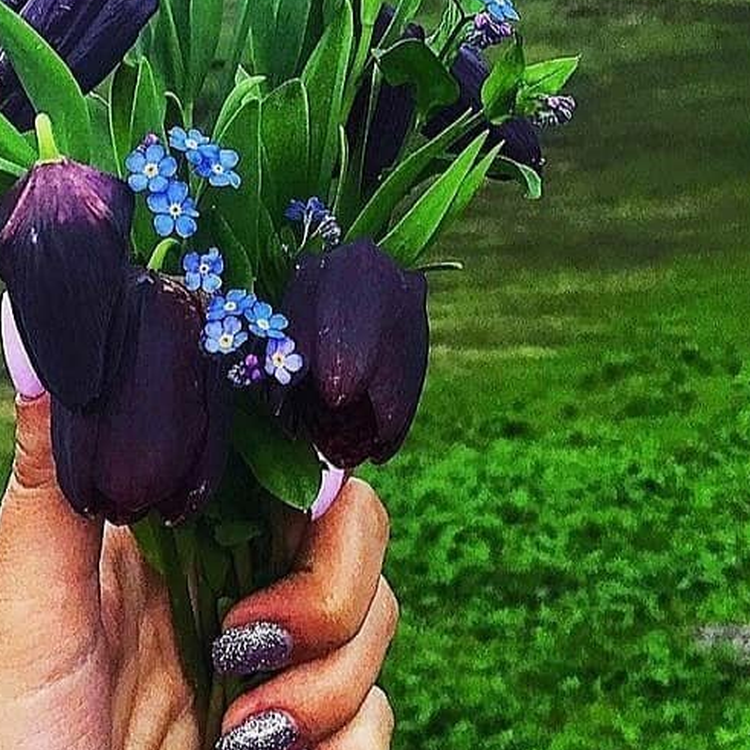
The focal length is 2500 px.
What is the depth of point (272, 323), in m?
0.44
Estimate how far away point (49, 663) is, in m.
0.51
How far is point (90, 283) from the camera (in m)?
0.42
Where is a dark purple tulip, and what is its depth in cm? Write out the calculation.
Location: (148, 414)
Edge pixels: (121, 523), (174, 280)
Size in pixels = √((174 − 121)² + (523 − 280)²) = 249 px
Actual size ≈ 4.3 cm
Depth = focal length × actual size ÷ size in pixels = 2500 × 4.3 ÷ 249 = 43.2 cm
